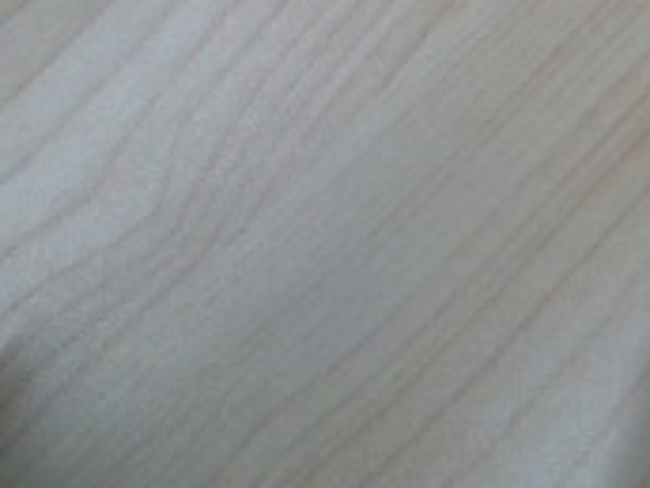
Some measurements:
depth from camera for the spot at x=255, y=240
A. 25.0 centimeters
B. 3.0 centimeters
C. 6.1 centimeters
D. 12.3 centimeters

D

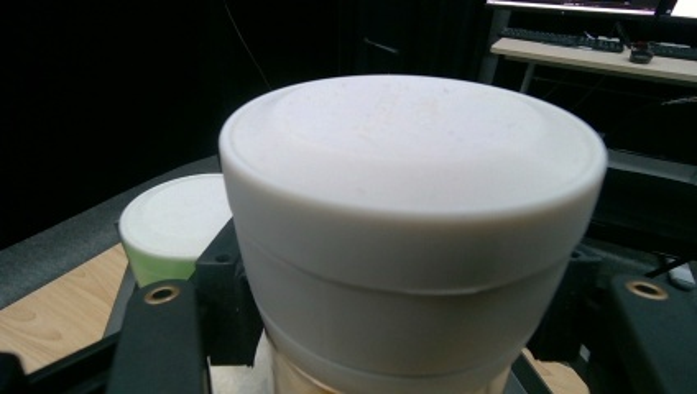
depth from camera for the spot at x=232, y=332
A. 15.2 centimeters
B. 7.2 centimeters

B

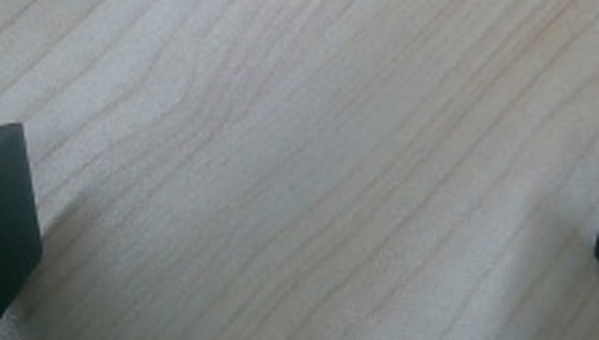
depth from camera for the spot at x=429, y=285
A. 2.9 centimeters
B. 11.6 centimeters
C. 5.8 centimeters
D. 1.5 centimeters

B

